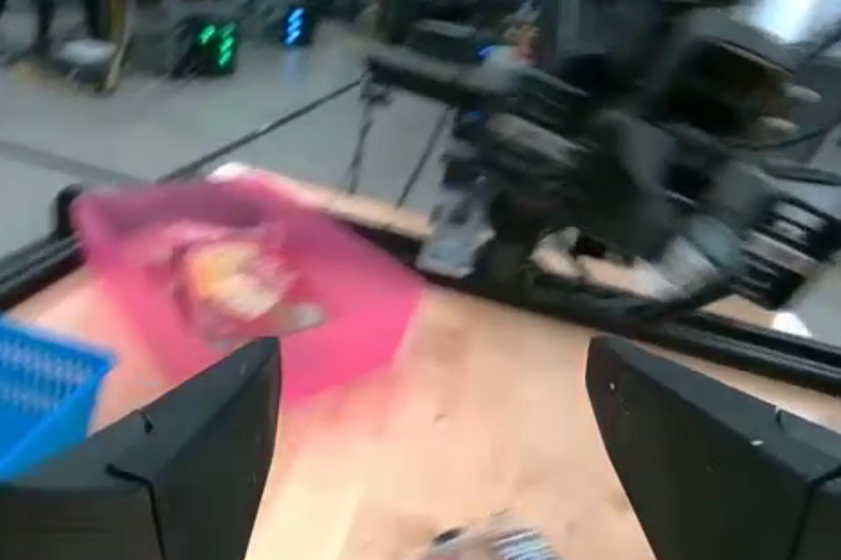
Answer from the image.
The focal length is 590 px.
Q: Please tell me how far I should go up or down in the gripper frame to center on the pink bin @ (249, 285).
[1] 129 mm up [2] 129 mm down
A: 2
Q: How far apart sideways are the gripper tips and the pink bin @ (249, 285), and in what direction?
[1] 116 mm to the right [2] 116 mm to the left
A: 2
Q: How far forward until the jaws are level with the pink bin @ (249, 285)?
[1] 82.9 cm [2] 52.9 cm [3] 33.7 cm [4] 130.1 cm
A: 3
